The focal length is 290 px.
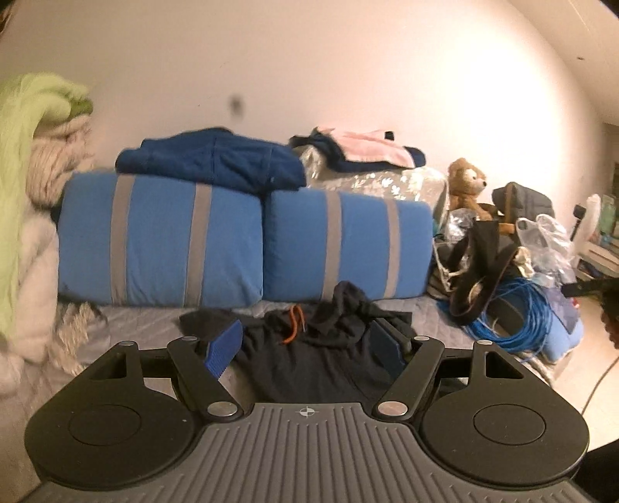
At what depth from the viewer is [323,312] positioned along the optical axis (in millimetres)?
684

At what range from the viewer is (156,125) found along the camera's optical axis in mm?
758

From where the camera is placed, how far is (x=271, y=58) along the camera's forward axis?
782 millimetres

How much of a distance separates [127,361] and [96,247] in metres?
0.613

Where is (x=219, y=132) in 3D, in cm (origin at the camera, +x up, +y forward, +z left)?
(39.6, 81.6, 27.3)

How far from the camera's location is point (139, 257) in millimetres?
573

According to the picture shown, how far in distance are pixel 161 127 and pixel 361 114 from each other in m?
0.699

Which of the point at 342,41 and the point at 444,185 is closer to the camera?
the point at 342,41

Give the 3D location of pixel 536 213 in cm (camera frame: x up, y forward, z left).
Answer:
(20.2, 98.9, -104.9)

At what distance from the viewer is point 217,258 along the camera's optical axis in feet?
2.162

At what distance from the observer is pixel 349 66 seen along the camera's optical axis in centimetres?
86.3

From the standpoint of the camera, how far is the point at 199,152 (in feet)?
2.299

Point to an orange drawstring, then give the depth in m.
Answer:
(294, 329), 0.607 m

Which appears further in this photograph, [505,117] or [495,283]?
[505,117]

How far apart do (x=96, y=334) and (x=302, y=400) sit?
0.450m

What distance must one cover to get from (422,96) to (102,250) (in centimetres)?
121.2

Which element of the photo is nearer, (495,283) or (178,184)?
(178,184)

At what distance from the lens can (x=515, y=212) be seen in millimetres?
975
